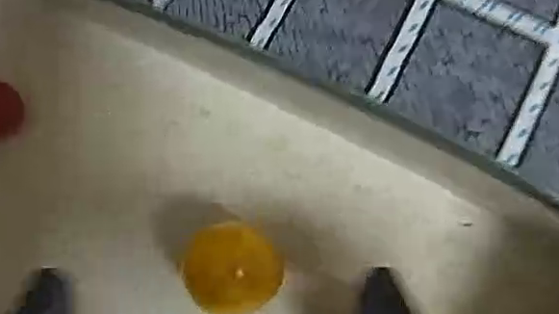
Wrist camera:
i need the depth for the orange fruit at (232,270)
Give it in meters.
0.135 meters

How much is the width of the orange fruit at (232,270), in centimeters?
2.5 centimeters

